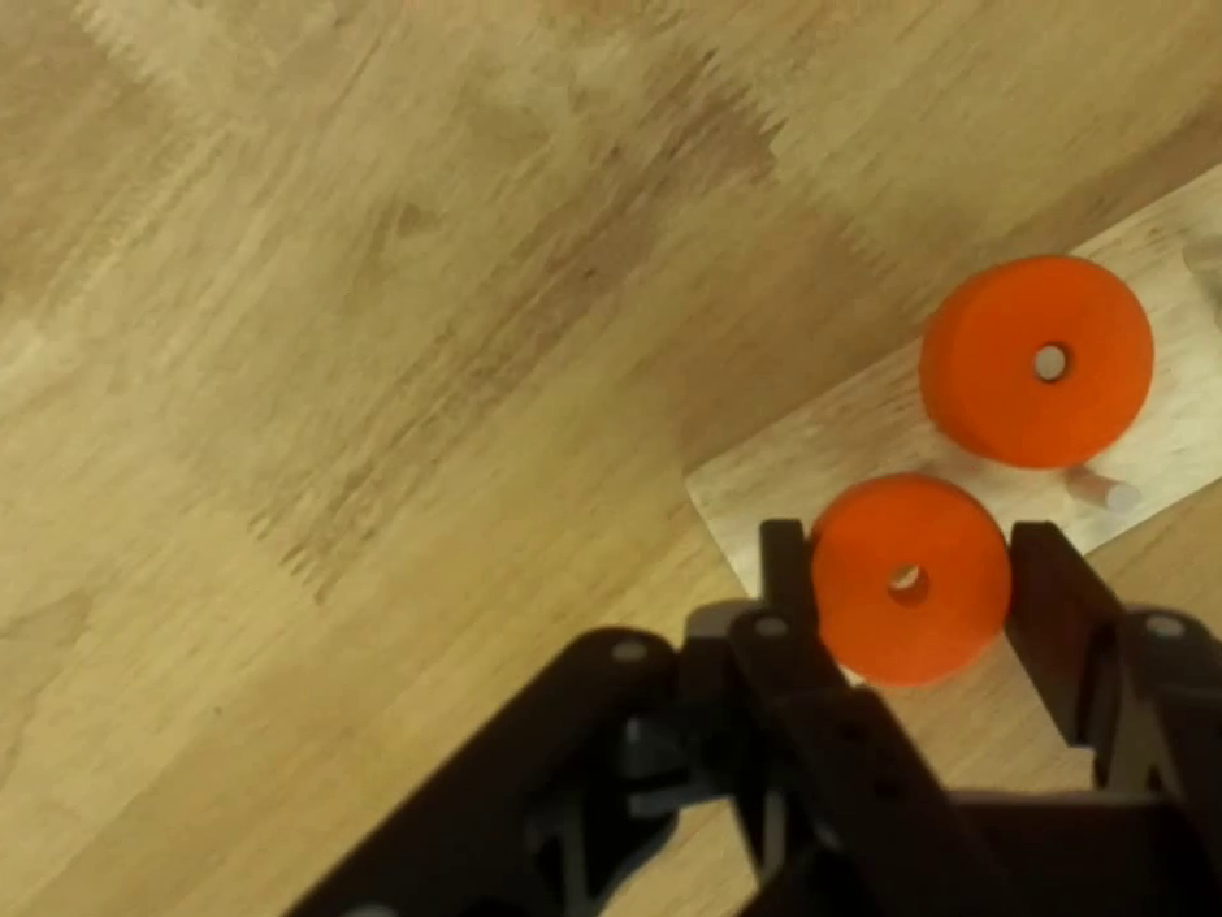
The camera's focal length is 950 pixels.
For the seated orange disc @ [1002, 366], the width is 38 millimetres.
Straight-line distance, the lone rod @ [1103, 491] to the wooden rack @ [1186, 424]: 29 millimetres.
